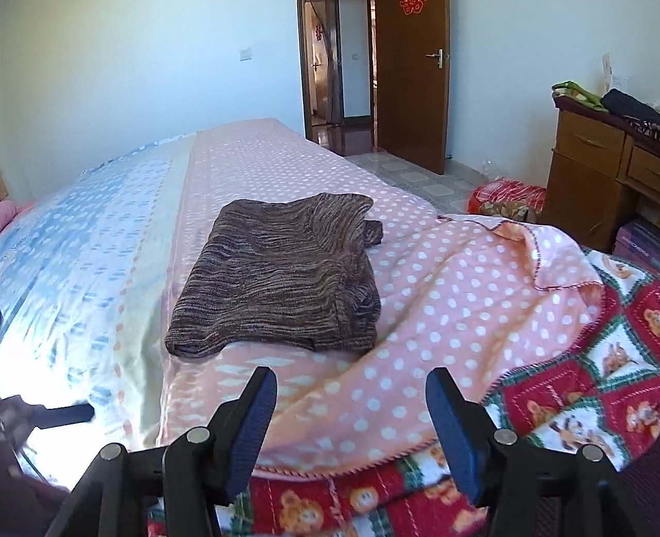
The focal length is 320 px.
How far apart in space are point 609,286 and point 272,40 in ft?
8.61

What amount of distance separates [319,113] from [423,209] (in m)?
3.88

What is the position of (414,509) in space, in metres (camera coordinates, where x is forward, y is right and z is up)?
(0.137, 0.046, -0.136)

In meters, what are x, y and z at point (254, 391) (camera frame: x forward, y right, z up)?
(0.094, -0.024, -0.039)

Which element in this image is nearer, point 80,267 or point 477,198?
point 80,267

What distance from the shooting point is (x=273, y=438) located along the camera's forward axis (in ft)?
0.57

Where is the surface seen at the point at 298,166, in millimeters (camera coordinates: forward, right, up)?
(688, -72, 231)

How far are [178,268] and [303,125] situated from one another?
239.7 cm

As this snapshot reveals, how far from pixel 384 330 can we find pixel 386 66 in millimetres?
2912

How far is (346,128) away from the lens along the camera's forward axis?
3.88 meters

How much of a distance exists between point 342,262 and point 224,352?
132mm

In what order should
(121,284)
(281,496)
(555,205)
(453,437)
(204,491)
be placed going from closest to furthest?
(204,491) → (453,437) → (281,496) → (121,284) → (555,205)

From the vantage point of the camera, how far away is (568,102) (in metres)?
0.75

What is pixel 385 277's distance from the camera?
31.7cm

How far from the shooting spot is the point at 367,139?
3.44 meters

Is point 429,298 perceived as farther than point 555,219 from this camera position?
No

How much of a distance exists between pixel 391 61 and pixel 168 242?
271.5 centimetres

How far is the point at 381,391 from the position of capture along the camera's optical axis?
8.27 inches

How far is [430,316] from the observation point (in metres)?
0.26

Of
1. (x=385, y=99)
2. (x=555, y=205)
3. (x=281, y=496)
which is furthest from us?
(x=385, y=99)

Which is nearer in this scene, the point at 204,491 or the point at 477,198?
the point at 204,491

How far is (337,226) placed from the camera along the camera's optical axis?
1.135ft

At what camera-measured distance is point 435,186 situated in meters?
2.13
